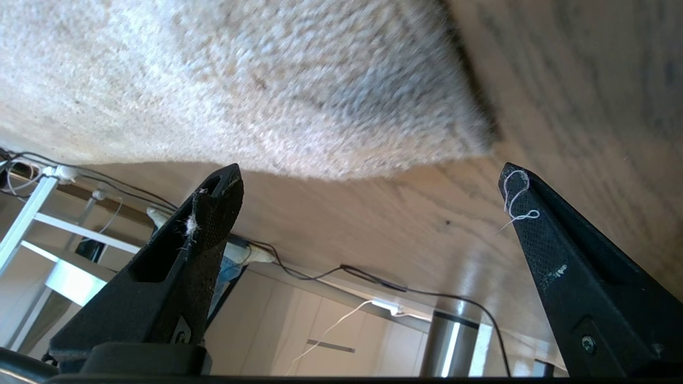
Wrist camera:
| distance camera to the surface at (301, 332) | 3.05 m. |
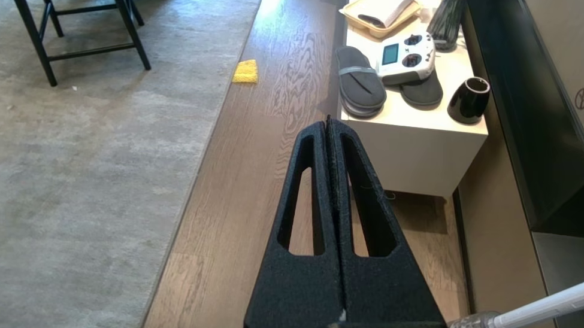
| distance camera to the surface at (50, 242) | 1.20 m. |
